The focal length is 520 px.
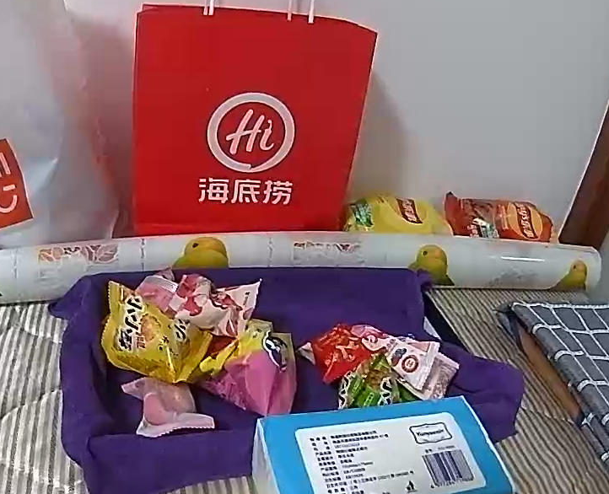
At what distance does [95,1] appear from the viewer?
484 millimetres

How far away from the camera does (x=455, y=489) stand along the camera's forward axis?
283 mm

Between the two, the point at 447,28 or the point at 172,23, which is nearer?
the point at 172,23

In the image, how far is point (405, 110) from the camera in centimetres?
65.7

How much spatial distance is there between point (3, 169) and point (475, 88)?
0.573 m

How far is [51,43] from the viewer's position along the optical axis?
0.397 meters

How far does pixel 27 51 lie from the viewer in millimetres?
373

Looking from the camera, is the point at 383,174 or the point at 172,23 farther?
the point at 383,174

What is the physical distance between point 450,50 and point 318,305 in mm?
379

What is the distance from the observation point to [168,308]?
392 mm

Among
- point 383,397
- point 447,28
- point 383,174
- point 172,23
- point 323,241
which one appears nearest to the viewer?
point 383,397

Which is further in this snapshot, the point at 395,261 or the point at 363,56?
the point at 395,261

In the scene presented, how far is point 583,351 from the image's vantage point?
0.484m

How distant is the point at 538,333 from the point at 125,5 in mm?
554

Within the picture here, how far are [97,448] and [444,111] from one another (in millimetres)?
584

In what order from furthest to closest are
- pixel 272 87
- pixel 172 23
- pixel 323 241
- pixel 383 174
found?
pixel 383 174, pixel 323 241, pixel 272 87, pixel 172 23

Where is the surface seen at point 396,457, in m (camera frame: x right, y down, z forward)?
(0.058, 0.128, 0.298)

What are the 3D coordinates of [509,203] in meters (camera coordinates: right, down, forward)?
(0.299, -0.074, 0.722)

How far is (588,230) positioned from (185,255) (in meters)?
0.671

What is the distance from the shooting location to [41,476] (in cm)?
30.2

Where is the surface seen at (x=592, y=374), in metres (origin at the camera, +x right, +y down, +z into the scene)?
(0.290, 0.113, 0.450)

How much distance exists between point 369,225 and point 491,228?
0.634 ft

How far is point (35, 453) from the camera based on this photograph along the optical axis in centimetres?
31.8
